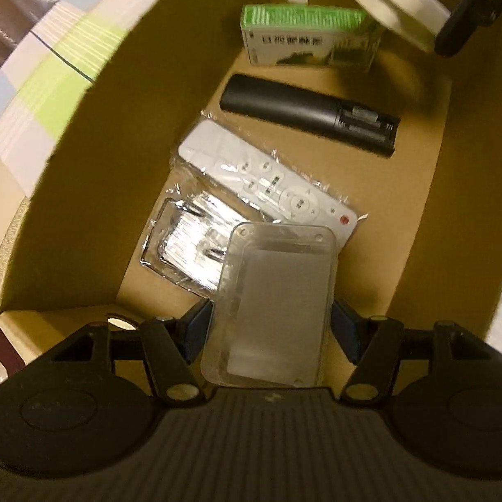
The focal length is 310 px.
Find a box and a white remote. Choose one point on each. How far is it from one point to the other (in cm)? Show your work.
Box: at (279, 34), depth ≈ 21.0 cm
White remote: at (266, 184), depth ≈ 22.5 cm
Gap across the image ≈ 12.3 cm
Depth gap = 22.5 - 21.0 = 1.5 cm
Distance = √(gap across the image² + depth gap²) = √(12.3² + 1.5²) = 12.4 cm
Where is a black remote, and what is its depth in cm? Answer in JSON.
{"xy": [339, 119], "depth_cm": 23.6}
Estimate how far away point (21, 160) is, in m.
0.256
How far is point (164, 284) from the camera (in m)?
0.233
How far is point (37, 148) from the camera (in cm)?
25.7
